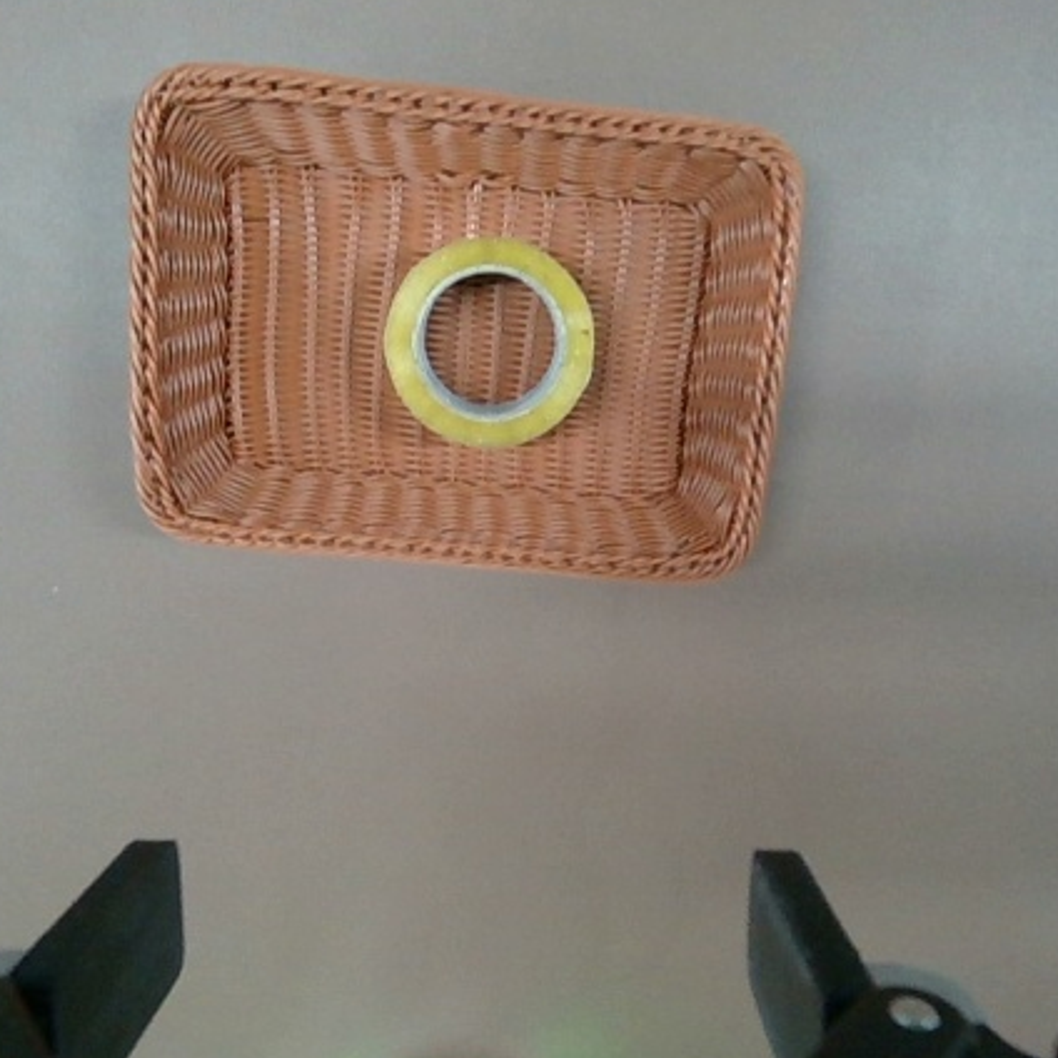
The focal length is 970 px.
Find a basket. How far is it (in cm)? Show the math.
Pixel: (185, 303)
Edges: (131, 296), (785, 355)
Span in the image = √((785 - 131)² + (355 - 296)²) = 657 px
True span ≈ 34.8 cm
Distance from the camera = focal length × true span / span in the image = 970 × 34.8 / 657 = 51.4 cm
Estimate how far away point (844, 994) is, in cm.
11.3
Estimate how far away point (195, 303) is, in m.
0.537
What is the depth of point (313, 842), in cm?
64.4
